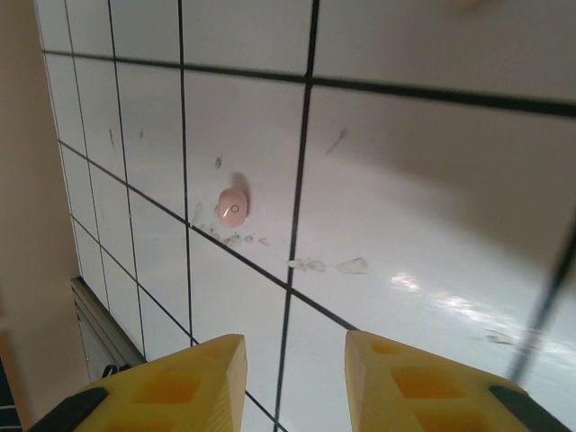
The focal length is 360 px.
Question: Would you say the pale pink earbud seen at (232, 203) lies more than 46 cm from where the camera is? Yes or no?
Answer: no

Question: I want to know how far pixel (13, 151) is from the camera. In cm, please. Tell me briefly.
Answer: The distance from the camera to pixel (13, 151) is 45.5 cm.

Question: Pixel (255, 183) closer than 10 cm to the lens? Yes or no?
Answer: no

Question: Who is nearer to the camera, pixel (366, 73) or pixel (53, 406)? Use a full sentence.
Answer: When pixel (366, 73) and pixel (53, 406) are compared by distance to the camera, the closer is pixel (366, 73).

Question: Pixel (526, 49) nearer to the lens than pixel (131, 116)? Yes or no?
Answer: yes

